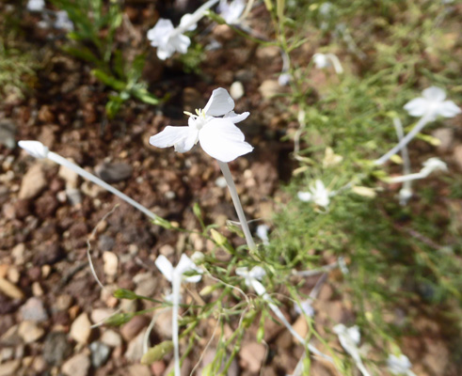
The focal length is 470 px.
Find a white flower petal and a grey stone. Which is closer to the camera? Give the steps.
White flower petal: pixel (223, 140), depth: about 11.6 cm
Grey stone: pixel (56, 348), depth: about 20.7 cm
Depths: 11.6 < 20.7
Closer to the camera: white flower petal
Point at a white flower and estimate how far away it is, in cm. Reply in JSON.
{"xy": [209, 131], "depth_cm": 11.9}
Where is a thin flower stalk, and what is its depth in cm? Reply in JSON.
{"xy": [80, 171], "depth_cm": 14.6}
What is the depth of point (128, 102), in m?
0.267
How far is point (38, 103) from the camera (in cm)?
25.2
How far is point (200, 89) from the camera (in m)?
0.282
